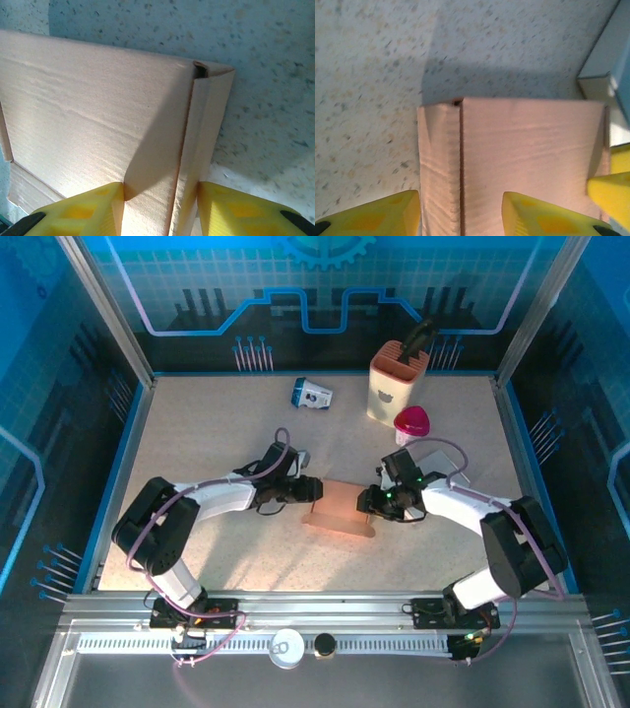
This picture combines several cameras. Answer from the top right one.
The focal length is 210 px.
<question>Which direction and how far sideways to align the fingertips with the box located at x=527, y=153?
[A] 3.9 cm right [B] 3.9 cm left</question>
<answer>[A]</answer>
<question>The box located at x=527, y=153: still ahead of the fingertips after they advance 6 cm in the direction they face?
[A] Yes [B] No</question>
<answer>[B]</answer>
